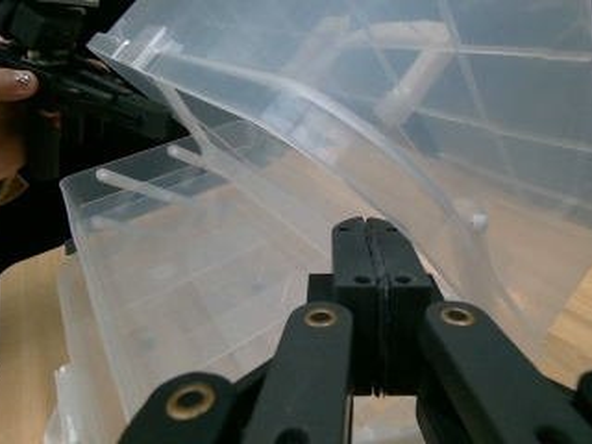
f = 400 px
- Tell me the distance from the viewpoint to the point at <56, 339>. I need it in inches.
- 17.0 in.
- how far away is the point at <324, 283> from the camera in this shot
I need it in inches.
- 3.5 in.
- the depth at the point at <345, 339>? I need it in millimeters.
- 63 mm.
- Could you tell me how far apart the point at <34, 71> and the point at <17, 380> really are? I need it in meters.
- 0.277 m.
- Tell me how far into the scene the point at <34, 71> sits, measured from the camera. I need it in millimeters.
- 341 mm.
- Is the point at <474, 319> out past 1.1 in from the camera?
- Yes.
